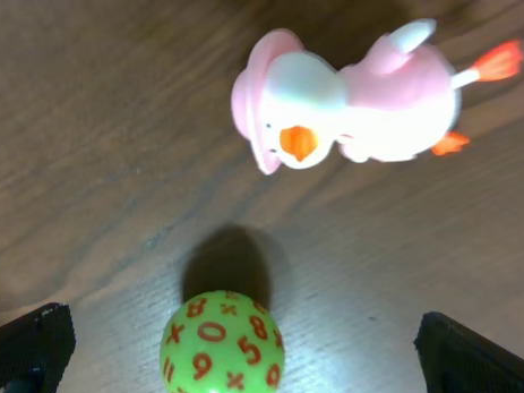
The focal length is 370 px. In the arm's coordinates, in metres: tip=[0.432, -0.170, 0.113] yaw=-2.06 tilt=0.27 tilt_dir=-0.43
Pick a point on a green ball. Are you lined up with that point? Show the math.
Green ball: at (221, 345)
Where the gripper would land: (246, 226)
Gap right in the picture ≈ -0.011 m
Gap up in the picture ≈ -0.044 m
Picture right, in the arm's axes = (cos(yaw), sin(yaw)) = (cos(-2.06), sin(-2.06)) = (-0.470, -0.883)
Picture up, in the arm's axes = (-sin(yaw), cos(yaw)) = (0.883, -0.470)
Move = gap right × picture right + gap up × picture up = -0.011 × (-0.470, -0.883) + (-0.044) × (0.883, -0.470) = (-0.034, 0.030) m
New position = tip + move = (0.432, -0.170) + (-0.034, 0.030) = (0.398, -0.140) m
Distance to move = √((-0.034)² + 0.030²) = 0.045 m
Lined up (within 0.02 m)? 0.045 ≥ 0.02, so no
